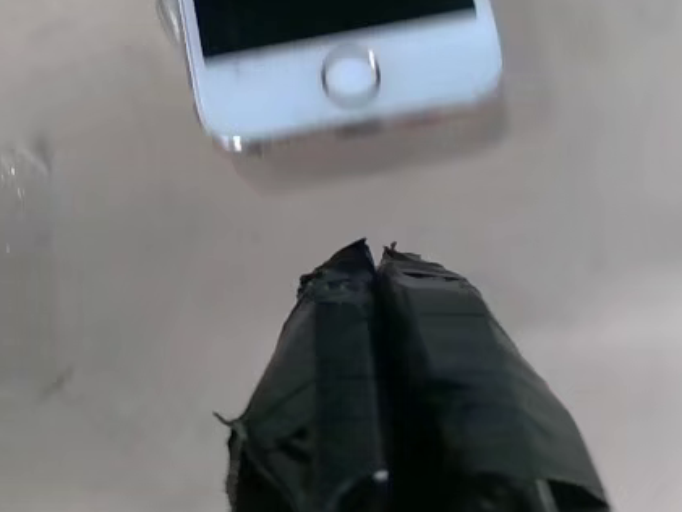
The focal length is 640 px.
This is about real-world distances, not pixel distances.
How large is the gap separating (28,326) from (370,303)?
7.7 cm

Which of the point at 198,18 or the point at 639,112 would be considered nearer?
the point at 198,18

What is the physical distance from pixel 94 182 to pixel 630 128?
0.360 feet

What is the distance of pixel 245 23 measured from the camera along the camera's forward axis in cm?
10.9

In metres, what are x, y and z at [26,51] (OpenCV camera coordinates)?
(-0.063, -0.041, 0.123)

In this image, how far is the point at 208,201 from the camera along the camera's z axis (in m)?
0.124

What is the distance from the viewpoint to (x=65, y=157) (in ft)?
0.404

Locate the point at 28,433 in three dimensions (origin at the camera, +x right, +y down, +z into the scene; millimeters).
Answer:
(-59, 33, 118)

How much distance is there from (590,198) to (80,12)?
4.34 inches

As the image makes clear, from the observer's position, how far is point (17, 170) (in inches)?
4.82

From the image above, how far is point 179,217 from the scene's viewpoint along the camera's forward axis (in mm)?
123

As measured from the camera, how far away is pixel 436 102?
0.113 m

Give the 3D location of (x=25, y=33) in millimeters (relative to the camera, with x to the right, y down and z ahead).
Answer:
(-64, -45, 124)

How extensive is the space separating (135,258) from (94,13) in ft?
0.166

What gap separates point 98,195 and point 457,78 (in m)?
0.072

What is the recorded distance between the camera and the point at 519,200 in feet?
0.430

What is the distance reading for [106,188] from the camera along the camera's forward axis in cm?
12.3

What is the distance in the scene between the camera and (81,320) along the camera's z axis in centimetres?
12.1
